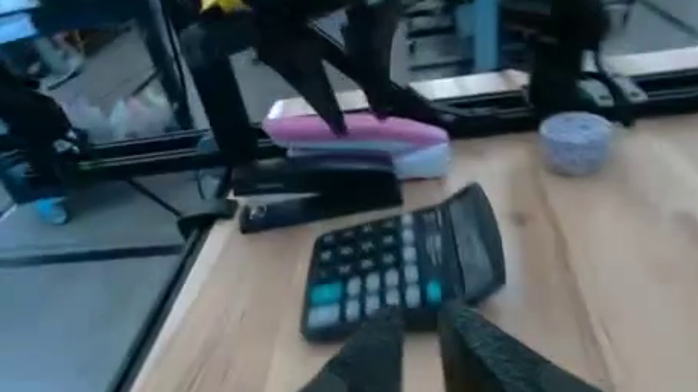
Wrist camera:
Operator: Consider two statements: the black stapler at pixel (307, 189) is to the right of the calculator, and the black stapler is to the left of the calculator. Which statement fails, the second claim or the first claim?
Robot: the first claim
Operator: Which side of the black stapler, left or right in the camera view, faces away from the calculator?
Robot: left
